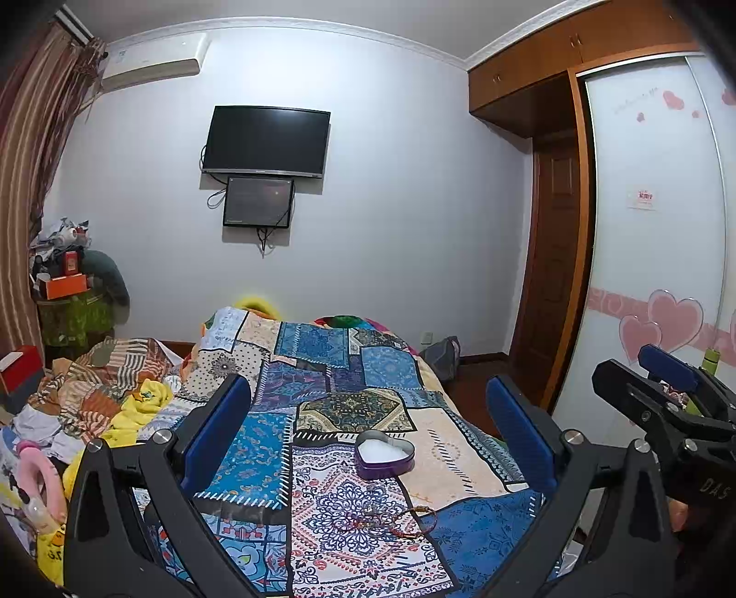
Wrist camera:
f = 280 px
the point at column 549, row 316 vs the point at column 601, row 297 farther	The point at column 549, row 316
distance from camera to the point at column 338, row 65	144 centimetres
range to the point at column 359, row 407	57 centimetres
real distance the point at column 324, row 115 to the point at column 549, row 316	211 centimetres
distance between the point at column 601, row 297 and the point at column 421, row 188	132 centimetres
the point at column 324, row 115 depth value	145 centimetres
